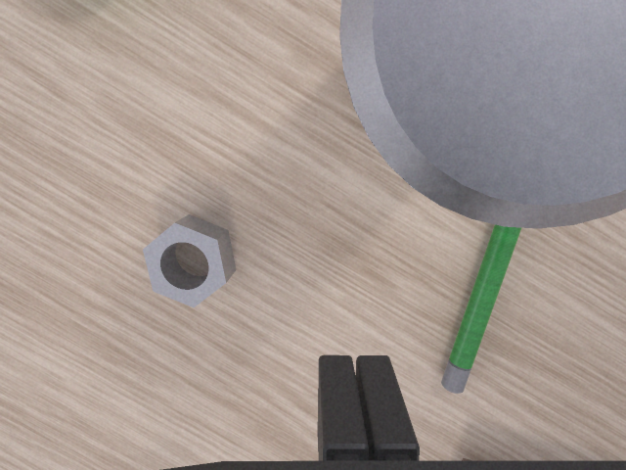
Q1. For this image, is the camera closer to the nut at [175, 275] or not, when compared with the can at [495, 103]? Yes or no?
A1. No.

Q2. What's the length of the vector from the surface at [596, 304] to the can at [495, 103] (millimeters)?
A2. 178

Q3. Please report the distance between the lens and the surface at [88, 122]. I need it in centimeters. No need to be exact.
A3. 20

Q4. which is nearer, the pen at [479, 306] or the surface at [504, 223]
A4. surface at [504, 223]

